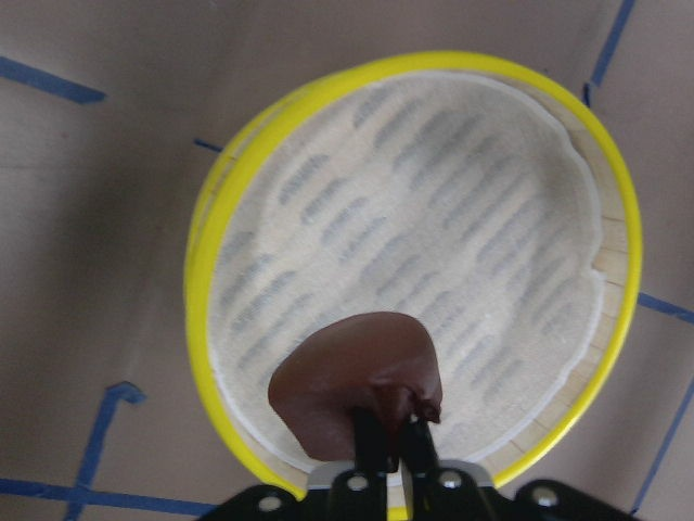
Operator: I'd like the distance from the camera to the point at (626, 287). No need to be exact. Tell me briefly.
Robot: 26 centimeters, roughly.
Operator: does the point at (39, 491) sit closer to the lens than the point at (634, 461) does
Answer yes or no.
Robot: Yes.
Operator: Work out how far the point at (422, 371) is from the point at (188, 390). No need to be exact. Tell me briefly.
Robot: approx 22 centimeters
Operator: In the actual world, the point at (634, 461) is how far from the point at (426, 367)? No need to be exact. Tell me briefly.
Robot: Close to 41 centimeters.
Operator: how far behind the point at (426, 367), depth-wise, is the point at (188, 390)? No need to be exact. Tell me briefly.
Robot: Roughly 17 centimeters.
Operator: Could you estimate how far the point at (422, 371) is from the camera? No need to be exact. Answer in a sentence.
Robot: The point at (422, 371) sits about 16 centimeters away.
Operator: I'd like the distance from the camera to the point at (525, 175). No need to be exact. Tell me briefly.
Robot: Around 26 centimeters.
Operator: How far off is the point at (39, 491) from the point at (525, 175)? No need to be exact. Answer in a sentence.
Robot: The distance is about 34 centimeters.
